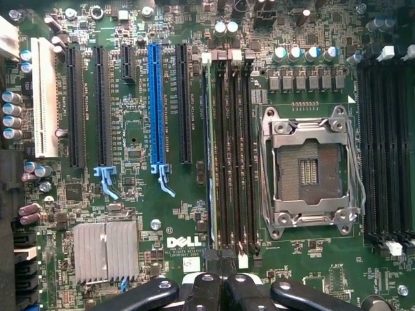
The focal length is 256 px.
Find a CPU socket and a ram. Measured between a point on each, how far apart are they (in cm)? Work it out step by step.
CPU socket: at (310, 170), depth ≈ 20.1 cm
Ram: at (209, 149), depth ≈ 19.3 cm
Offset in the image plane ≈ 8.1 cm
Depth offset = 20.1 − 19.3 = 0.8 cm
Total distance = √(offset in the image plane² + depth offset²) = √(8.1² + 0.8²) = 8.1 cm
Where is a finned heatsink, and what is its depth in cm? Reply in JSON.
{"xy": [106, 252], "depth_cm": 18.9}
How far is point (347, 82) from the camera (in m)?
0.204
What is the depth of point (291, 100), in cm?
20.2
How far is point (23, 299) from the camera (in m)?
0.185
